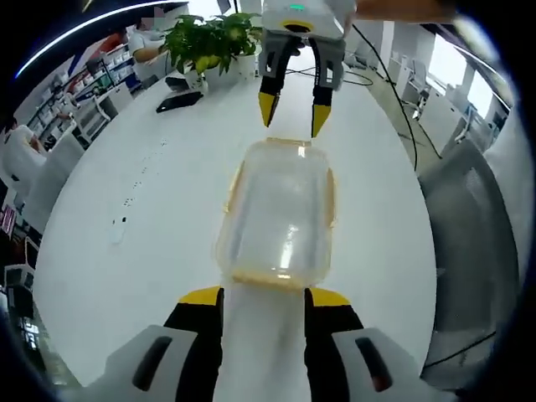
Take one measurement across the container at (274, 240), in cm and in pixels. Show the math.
Real size ≈ 15.7 cm
Edges: (227, 205), (333, 220)
Size in the image = √((333 - 227)² + (220 - 205)²) = 107 px
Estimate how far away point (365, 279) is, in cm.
19.5
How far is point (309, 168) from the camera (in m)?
0.292
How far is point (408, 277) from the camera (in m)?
0.185
